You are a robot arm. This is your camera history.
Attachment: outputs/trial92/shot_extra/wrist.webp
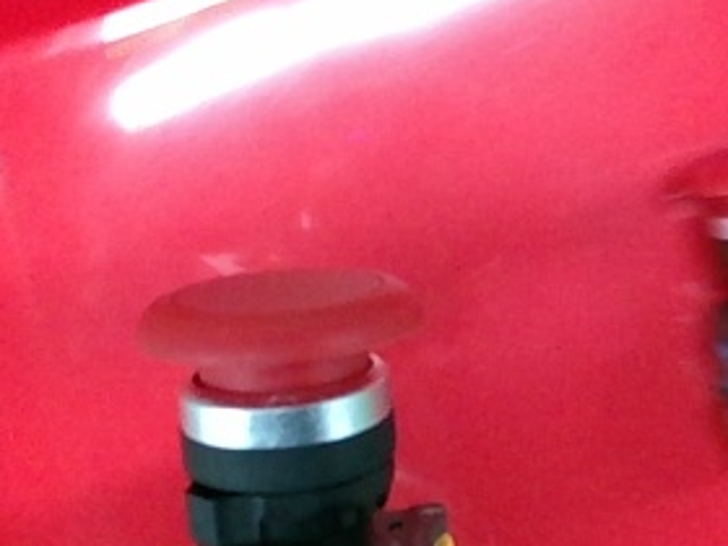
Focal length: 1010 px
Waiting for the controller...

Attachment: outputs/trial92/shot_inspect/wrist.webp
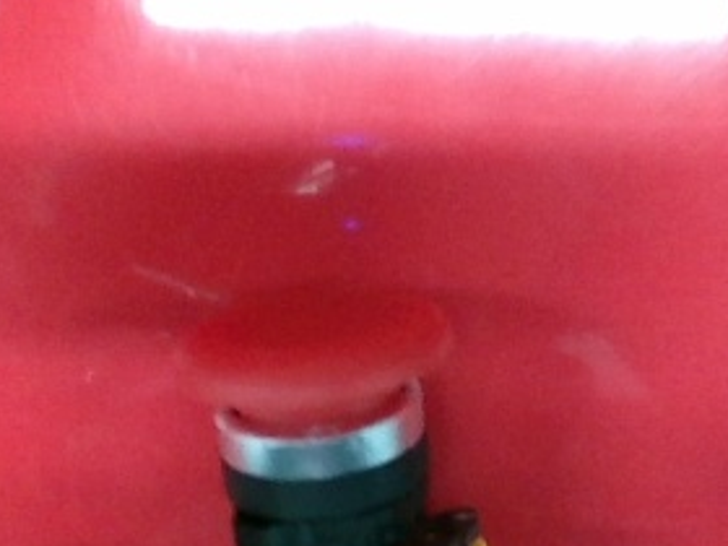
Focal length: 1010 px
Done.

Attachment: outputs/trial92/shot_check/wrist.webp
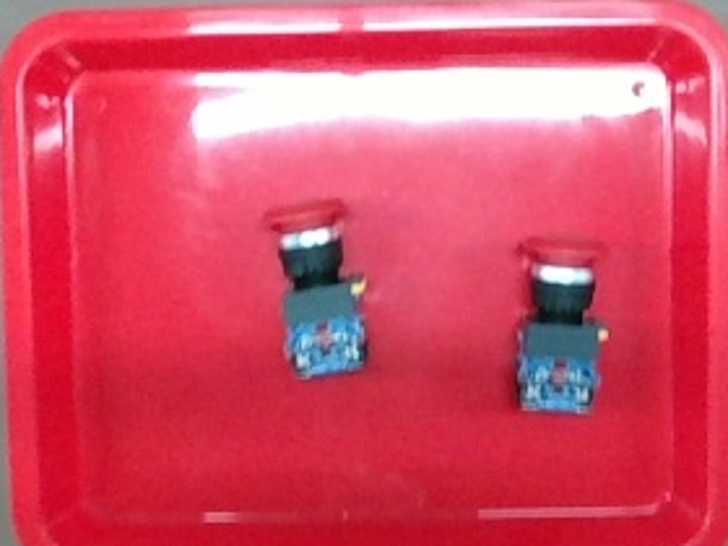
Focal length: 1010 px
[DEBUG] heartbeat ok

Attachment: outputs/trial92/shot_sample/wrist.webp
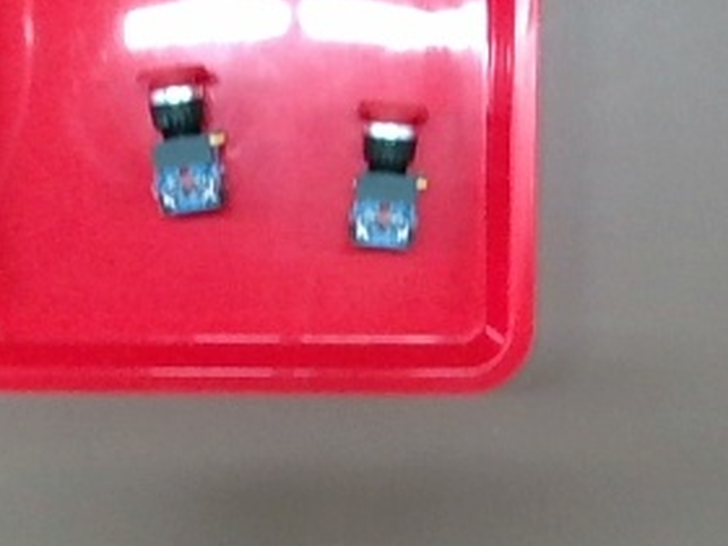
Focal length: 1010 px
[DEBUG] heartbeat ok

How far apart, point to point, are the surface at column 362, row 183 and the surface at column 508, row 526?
219 millimetres

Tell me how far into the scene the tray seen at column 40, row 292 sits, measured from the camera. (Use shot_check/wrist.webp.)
465 millimetres

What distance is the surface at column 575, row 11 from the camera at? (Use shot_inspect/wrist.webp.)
149 millimetres

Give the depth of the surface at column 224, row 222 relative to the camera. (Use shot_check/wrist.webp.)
479 millimetres

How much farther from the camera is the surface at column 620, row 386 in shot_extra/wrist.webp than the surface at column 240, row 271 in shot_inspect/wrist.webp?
105 millimetres

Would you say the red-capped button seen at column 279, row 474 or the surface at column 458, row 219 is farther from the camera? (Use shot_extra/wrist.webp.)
the surface at column 458, row 219

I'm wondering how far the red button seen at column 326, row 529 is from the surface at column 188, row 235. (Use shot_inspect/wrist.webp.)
51 millimetres

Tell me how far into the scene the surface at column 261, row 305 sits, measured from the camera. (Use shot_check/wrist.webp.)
482 millimetres

